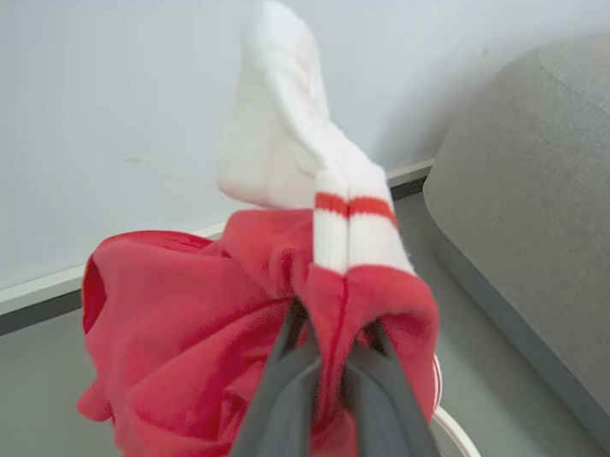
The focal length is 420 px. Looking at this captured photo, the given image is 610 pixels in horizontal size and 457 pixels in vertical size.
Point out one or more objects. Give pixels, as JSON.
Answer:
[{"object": "jersey", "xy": [177, 344]}]

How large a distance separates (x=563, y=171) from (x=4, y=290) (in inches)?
23.54

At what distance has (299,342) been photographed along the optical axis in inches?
3.31

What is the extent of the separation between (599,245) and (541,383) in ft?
0.843

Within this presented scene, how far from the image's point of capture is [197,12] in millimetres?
364

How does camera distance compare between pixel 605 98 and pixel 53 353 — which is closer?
pixel 605 98

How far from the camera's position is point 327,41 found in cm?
45.0

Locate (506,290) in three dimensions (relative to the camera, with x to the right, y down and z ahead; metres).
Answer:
(0.244, 0.075, 0.490)

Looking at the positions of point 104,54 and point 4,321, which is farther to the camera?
point 4,321

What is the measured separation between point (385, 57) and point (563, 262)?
30.9 cm

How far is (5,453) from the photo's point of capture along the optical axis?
0.406 meters

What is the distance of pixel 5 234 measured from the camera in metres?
0.411

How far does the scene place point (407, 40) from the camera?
508 millimetres

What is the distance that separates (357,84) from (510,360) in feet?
1.402

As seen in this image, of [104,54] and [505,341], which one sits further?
[505,341]

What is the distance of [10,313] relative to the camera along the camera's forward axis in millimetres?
476

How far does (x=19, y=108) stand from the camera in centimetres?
34.2

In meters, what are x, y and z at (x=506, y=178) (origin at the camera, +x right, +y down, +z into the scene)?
(0.222, -0.055, 0.455)
